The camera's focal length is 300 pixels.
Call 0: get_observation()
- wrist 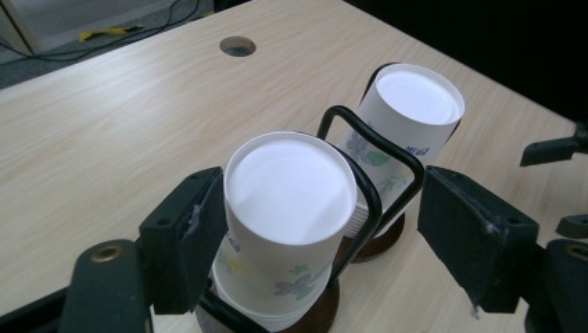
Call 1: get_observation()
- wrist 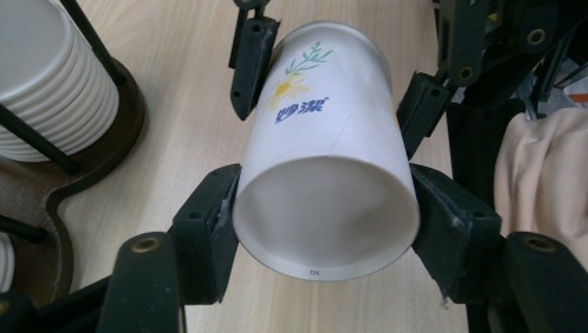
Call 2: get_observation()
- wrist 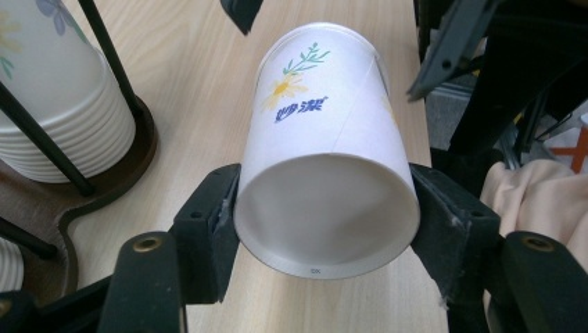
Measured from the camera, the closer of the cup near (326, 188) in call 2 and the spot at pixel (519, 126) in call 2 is the cup near (326, 188) in call 2.
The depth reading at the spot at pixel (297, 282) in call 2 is 181 mm.
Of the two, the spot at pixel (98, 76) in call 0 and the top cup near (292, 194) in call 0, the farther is the spot at pixel (98, 76) in call 0.
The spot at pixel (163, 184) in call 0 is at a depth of 272 mm.
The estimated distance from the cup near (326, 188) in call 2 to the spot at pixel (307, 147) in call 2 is 11 mm.
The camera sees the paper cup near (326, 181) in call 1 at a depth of 68 mm.
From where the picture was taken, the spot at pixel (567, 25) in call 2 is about 290 mm away.
